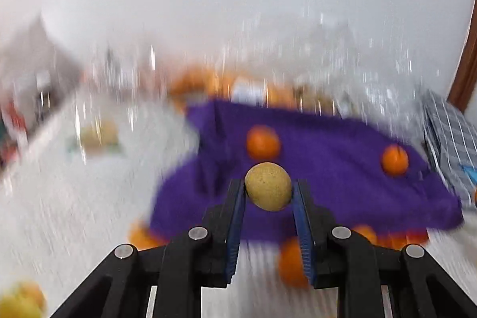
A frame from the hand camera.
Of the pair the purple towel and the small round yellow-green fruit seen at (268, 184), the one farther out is the purple towel.
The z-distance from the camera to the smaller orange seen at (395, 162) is 32.2 centimeters.
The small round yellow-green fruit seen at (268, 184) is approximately 2.2 centimeters in width.
